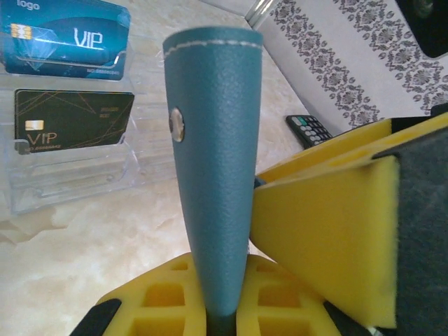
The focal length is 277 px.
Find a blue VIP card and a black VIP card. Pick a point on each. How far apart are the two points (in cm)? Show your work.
Blue VIP card: pixel (67, 34), depth ≈ 19.7 cm
Black VIP card: pixel (72, 118), depth ≈ 21.2 cm
Offset in the image plane ≈ 5.8 cm
Depth offset = 21.2 − 19.7 = 1.5 cm
Total distance = √(offset in the image plane² + depth offset²) = √(5.8² + 1.5²) = 6.0 cm
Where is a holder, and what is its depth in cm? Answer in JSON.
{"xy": [214, 140], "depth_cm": 5.0}
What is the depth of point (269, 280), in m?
0.07
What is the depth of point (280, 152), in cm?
47.7
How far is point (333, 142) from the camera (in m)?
0.11
